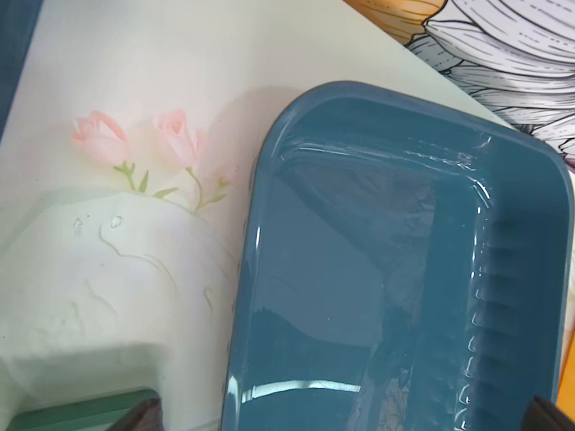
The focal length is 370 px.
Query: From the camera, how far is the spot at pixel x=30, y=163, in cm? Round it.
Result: 20 centimeters
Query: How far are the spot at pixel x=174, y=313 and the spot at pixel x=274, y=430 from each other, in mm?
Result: 102 millimeters
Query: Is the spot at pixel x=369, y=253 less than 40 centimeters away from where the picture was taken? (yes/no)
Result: yes
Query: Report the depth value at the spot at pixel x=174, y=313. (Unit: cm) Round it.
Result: 23 centimeters
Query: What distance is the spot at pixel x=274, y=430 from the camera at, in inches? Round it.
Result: 10 inches
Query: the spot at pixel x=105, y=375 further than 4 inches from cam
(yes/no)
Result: yes
